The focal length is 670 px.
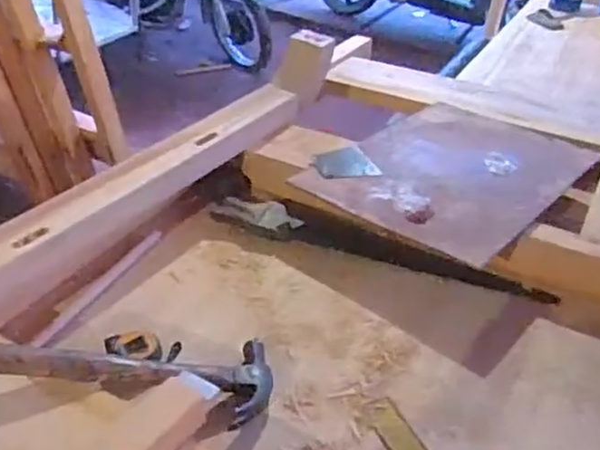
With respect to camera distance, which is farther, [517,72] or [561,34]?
[561,34]

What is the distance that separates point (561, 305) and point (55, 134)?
1801 millimetres

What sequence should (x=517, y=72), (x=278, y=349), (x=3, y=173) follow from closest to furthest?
(x=278, y=349)
(x=517, y=72)
(x=3, y=173)

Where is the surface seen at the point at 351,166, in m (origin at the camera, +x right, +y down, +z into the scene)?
(0.084, -0.097, 1.089)

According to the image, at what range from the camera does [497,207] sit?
3.283ft

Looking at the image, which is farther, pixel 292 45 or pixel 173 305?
pixel 292 45

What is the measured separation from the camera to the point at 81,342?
86.3 centimetres

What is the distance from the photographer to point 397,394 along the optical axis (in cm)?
81.8

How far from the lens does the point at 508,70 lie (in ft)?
5.353

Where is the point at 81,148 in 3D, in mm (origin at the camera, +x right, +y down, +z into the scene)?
(-759, -266, 2334)

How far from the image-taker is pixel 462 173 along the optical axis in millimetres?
1082

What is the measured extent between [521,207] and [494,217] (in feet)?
0.164

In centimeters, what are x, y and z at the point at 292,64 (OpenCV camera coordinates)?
(-1.4, -31.0, 128.5)

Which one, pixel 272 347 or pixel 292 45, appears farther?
pixel 292 45

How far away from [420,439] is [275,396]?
0.585 feet

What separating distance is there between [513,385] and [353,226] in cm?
33.1

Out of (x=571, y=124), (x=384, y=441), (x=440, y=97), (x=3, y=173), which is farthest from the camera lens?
(x=3, y=173)

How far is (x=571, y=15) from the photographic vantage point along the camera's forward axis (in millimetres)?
1895

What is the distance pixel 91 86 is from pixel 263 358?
5.080 feet

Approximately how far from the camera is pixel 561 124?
1249 millimetres

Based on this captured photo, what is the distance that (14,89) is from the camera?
209.7 cm

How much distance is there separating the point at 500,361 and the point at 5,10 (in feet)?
5.744

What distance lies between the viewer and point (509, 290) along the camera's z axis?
95.9 centimetres
